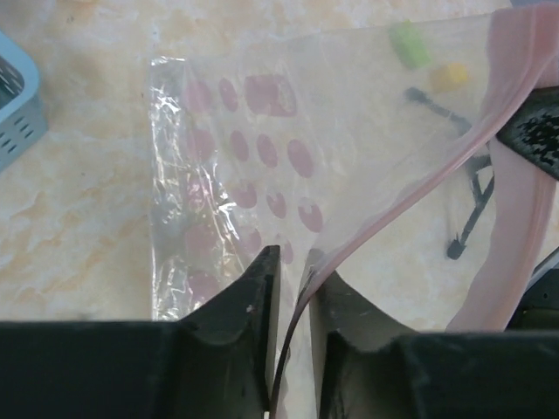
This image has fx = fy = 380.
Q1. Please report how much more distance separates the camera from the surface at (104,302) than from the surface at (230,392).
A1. 0.242 m

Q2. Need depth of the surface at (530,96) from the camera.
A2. 0.079 m

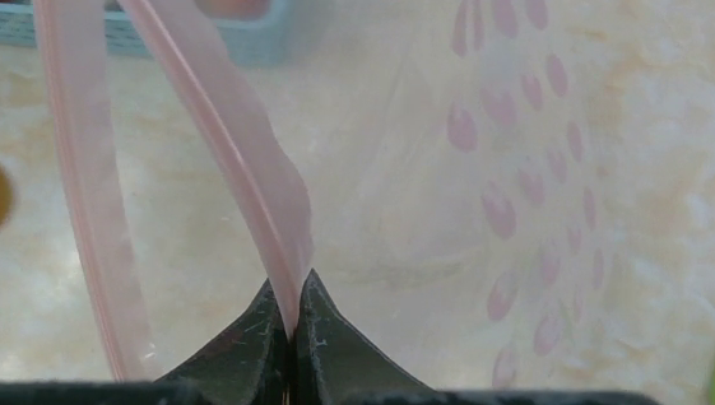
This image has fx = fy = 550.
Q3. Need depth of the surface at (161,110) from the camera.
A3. 0.413 m

